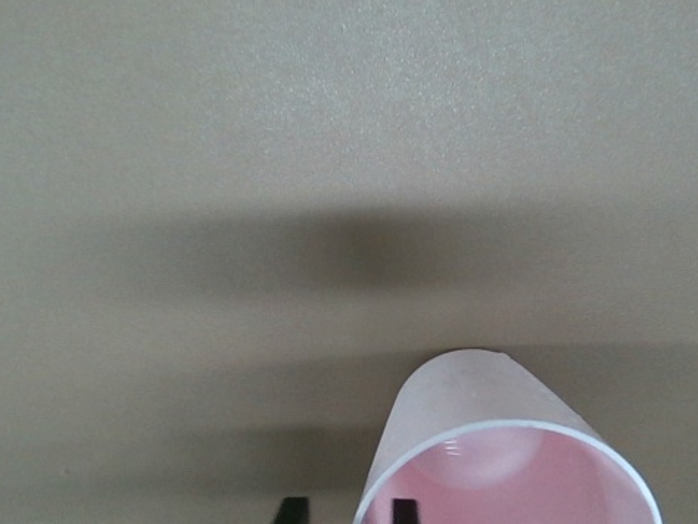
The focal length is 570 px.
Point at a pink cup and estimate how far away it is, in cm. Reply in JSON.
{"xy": [522, 492], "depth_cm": 20.4}
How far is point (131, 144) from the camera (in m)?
0.191
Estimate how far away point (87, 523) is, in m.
0.233
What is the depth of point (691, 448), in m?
0.220
